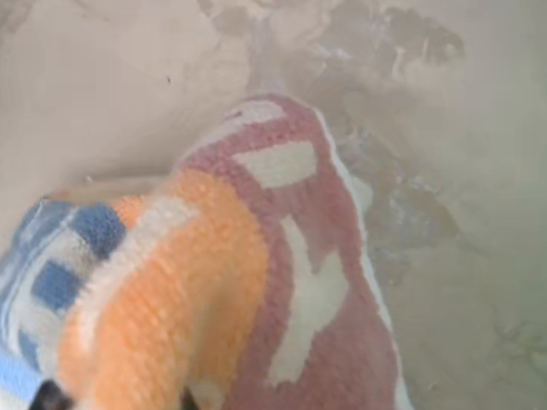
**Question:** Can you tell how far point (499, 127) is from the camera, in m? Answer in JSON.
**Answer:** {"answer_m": 0.266}

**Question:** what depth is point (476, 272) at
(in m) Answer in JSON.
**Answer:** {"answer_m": 0.246}

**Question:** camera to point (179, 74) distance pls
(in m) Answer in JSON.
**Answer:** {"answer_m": 0.253}

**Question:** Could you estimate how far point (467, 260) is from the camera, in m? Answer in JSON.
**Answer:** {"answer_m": 0.247}

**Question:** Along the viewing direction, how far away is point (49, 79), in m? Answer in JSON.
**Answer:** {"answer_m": 0.244}

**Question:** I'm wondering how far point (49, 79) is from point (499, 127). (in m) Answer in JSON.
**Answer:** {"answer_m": 0.208}

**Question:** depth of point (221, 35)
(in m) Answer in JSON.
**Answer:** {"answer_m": 0.262}

